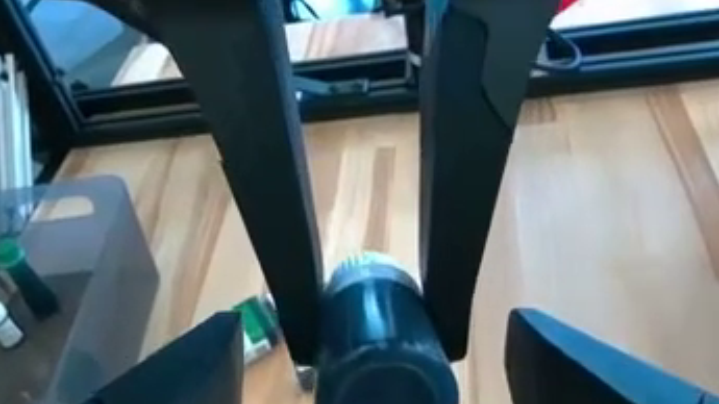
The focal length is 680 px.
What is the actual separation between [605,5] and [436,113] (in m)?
0.584

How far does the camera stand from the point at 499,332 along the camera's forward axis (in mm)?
403

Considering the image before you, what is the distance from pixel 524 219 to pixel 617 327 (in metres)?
0.103

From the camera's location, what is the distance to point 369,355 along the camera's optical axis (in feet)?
0.272

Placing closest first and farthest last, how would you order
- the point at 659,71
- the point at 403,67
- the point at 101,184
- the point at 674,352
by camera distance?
1. the point at 674,352
2. the point at 101,184
3. the point at 659,71
4. the point at 403,67

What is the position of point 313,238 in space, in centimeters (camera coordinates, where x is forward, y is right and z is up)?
(10.4, -0.7, -0.6)

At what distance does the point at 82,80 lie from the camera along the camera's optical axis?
66.8cm

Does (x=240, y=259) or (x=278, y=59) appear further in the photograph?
(x=240, y=259)

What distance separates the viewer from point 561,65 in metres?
0.552

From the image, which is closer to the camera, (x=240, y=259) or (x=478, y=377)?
(x=478, y=377)

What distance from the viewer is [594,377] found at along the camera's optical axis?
0.080m

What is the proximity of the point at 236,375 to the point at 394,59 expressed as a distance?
1.744 feet

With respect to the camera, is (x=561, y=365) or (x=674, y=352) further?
(x=674, y=352)

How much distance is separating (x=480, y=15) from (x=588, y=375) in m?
0.049

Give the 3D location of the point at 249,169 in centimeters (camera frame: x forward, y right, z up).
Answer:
(9.8, -1.6, 0.5)

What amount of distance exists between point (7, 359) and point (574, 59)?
0.485m

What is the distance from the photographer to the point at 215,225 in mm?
525

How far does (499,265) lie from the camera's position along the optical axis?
1.442ft

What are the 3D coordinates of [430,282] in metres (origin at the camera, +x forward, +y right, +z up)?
(0.102, 0.010, -0.012)

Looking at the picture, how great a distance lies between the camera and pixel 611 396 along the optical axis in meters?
0.076

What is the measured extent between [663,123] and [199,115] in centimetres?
38.4

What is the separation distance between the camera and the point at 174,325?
0.454 metres

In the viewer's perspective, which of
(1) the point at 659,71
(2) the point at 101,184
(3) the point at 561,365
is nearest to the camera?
(3) the point at 561,365
